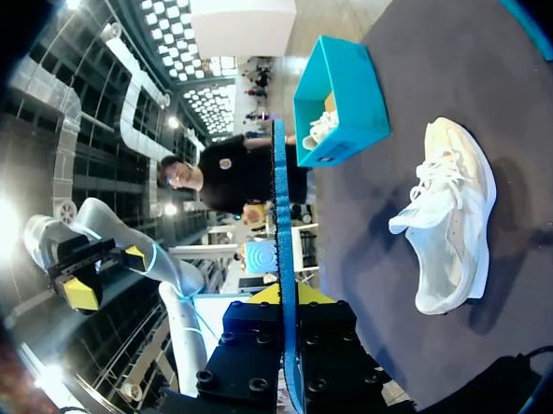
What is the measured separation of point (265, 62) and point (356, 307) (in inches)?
304.93

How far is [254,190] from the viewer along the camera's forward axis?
1.213m

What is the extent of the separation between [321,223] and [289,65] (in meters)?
4.809

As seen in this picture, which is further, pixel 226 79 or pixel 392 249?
pixel 226 79

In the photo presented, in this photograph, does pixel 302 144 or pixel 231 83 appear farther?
pixel 231 83

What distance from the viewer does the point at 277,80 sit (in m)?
5.324

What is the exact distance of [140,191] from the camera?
17.839ft

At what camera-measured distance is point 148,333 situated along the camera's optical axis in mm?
4511

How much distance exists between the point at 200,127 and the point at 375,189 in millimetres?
8342

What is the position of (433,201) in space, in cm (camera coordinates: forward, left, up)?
(16.4, -17.0, 0.7)

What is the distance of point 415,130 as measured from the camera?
296mm

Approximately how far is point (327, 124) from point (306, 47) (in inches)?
140.62

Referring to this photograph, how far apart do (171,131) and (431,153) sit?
28.063 ft

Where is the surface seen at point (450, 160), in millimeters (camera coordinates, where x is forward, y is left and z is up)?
(172, -221, 61)

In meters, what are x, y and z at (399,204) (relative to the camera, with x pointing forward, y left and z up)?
(0.374, -0.271, 0.006)

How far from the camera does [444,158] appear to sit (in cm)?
18.0

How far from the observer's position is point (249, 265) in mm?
3232

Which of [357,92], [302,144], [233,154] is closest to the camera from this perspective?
[357,92]

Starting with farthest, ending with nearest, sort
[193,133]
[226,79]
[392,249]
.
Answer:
[193,133]
[226,79]
[392,249]

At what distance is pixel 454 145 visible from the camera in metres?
0.171

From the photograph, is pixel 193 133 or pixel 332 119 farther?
pixel 193 133

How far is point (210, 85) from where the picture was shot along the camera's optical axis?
636.4cm

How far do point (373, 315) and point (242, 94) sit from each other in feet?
25.630
